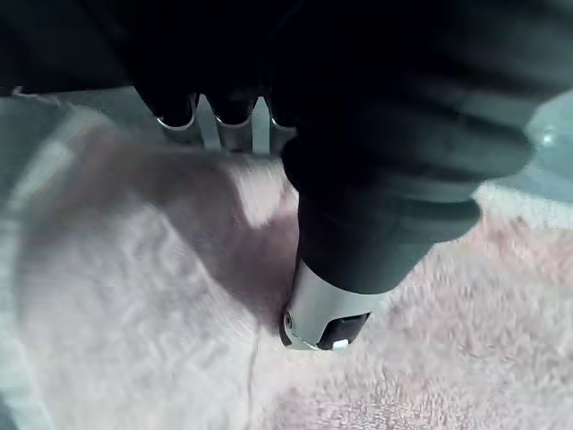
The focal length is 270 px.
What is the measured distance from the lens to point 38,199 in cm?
14.3

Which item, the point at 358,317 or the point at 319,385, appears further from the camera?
the point at 319,385

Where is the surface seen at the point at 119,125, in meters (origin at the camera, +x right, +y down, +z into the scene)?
(-0.099, -0.055, 0.154)

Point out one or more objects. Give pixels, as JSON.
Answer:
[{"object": "towel", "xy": [134, 313]}]

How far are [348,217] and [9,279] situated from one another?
0.167 m

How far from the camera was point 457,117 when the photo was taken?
4.8 centimetres

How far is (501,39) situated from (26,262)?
0.628 ft

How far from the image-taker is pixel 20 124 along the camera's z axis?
6.29 inches

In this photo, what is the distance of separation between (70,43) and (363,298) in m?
0.189

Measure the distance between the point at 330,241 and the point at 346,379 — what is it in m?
0.090

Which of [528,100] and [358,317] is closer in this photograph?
[528,100]

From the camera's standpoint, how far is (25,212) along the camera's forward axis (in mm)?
138

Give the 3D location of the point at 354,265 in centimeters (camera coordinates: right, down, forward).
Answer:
(1.6, 1.1, 7.2)

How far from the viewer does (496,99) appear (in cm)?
4.5

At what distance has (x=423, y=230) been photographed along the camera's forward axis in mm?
60

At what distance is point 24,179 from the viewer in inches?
5.83

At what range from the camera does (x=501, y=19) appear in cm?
3.8

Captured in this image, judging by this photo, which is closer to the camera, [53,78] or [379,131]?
[379,131]
